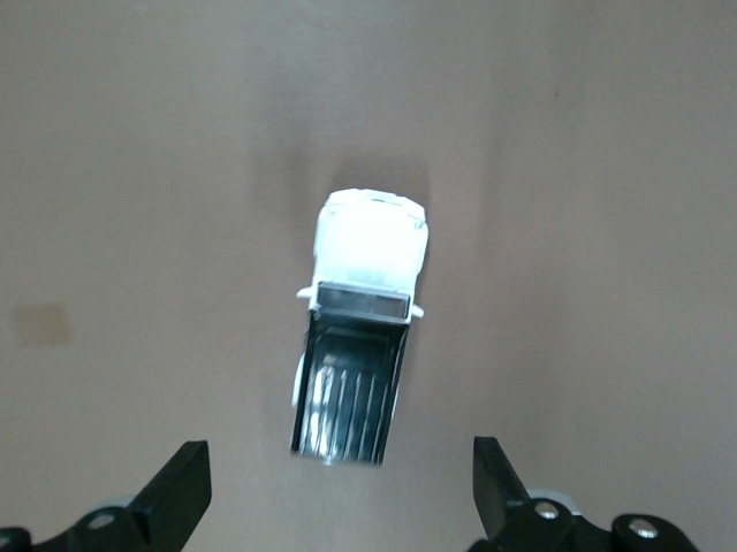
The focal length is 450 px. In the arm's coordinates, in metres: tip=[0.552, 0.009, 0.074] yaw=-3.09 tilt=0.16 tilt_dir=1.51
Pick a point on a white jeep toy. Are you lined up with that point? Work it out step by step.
White jeep toy: at (356, 345)
Going straight down, the gripper lands at: (349, 404)
Error right in the image ~ 0.003 m
Error up in the image ~ 0.027 m
Image right, in the arm's axes = (cos(yaw), sin(yaw)) = (cos(-3.09), sin(-3.09)) = (-0.999, -0.052)
Image up, in the arm's axes = (-sin(yaw), cos(yaw)) = (0.052, -0.999)
Move = error right * image right + error up * image up = 0.003 * (-0.999, -0.052) + 0.027 * (0.052, -0.999) = (-0.002, -0.027) m
Goal = tip + move = (0.552, 0.009) + (-0.002, -0.027) = (0.550, -0.018) m
Distance to move = sqrt((-0.002)**2 + (-0.027)**2) = 0.027 m
Lined up (within 0.02 m)? 0.027 >= 0.02, so no
